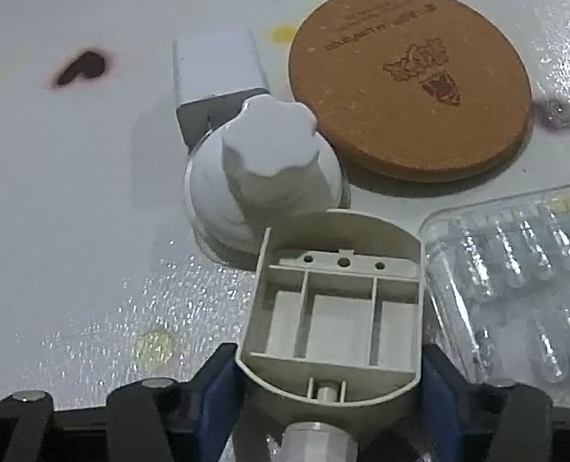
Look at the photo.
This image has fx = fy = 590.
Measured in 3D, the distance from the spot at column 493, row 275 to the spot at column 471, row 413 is 3.4 inches.
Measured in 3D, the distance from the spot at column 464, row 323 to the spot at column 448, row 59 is 4.3 inches.
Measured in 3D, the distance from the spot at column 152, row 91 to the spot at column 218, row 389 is 6.8 inches.
